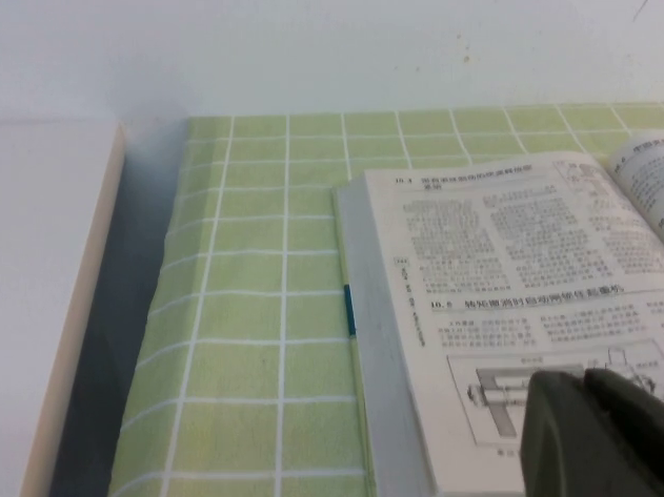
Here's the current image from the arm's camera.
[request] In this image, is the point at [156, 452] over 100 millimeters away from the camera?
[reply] Yes
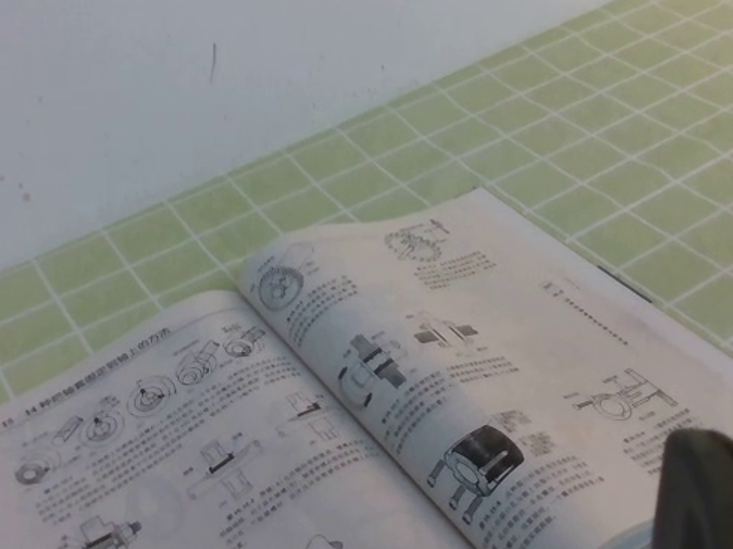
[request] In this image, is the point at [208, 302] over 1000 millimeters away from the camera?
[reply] No
